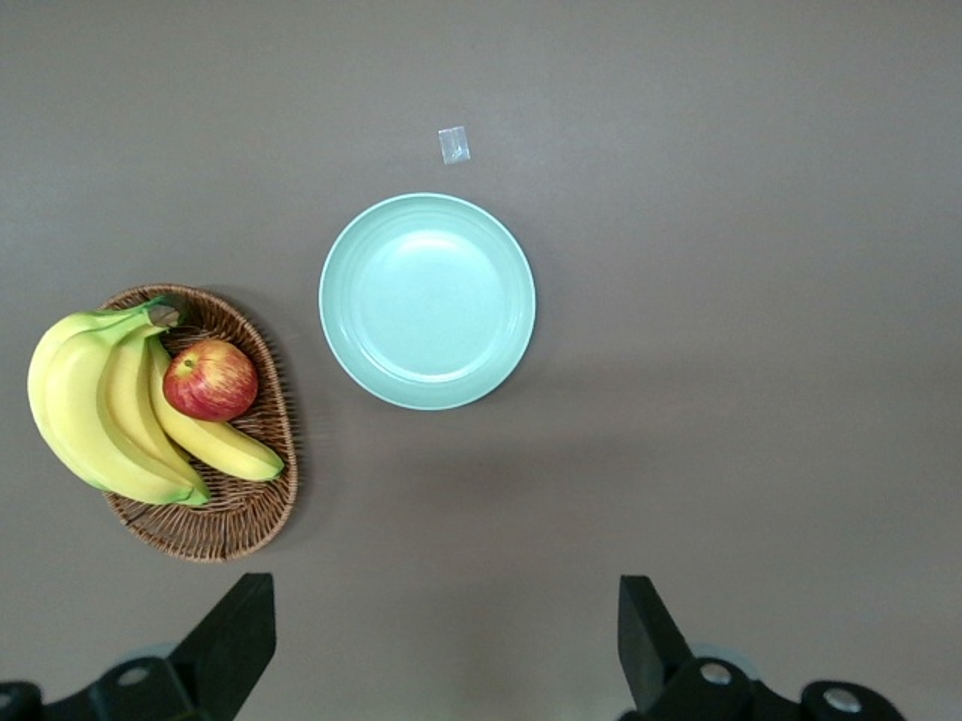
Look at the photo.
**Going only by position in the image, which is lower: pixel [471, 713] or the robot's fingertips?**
Pixel [471, 713] is lower in the image.

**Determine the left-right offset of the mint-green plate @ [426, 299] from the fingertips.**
That's 4.6 centimeters left.

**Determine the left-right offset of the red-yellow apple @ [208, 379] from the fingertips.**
That's 23.2 centimeters left.

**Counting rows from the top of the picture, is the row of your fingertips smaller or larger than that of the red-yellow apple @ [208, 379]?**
The row number is larger for the fingertips.

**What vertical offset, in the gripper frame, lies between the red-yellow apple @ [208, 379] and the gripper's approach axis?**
2.2 centimeters up relative to the gripper axis.

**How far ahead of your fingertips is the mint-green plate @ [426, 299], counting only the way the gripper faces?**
Approximately 39.1 centimeters.

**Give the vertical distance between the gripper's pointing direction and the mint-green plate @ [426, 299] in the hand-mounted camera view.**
You need 9.1 centimeters up.

